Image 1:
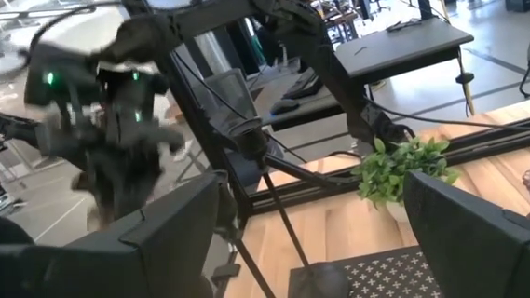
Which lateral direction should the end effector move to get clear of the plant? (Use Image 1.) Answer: left
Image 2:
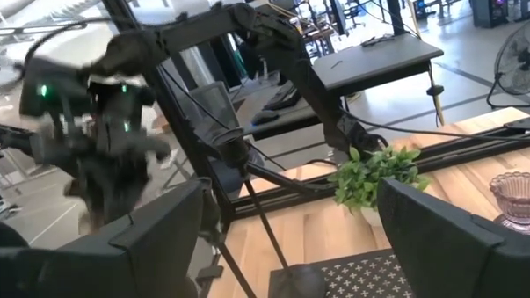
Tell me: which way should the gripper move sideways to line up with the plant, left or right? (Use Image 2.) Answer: right
